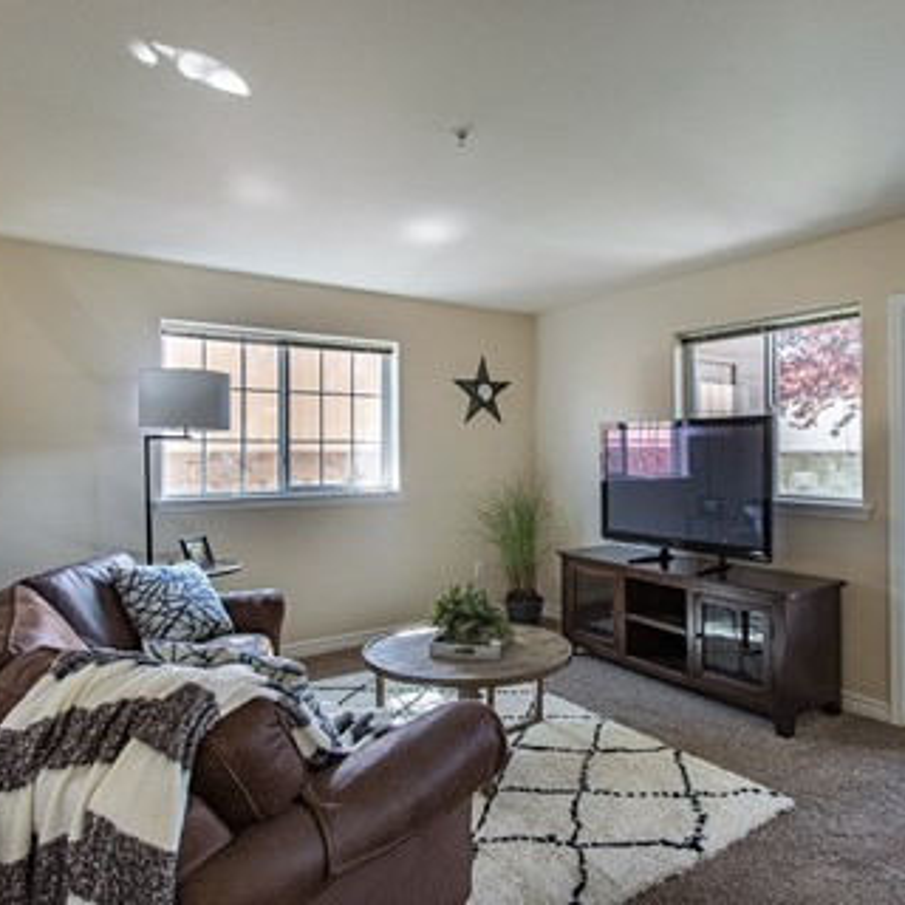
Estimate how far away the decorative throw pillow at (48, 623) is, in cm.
195.1
